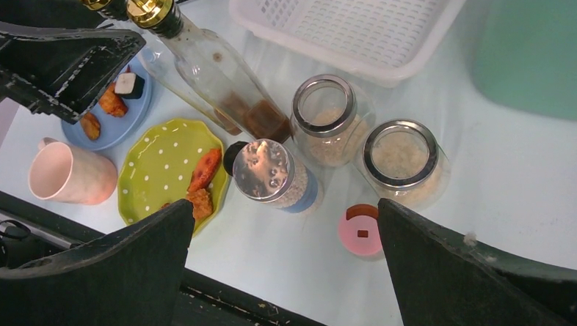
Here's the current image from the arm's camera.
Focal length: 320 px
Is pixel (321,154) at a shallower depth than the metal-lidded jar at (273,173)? No
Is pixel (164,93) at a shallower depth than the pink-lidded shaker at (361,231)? No
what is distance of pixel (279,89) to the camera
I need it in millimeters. ~477 millimeters
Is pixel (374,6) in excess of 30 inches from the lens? No
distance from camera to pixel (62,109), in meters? ~0.231 meters
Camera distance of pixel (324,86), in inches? ~13.6 inches
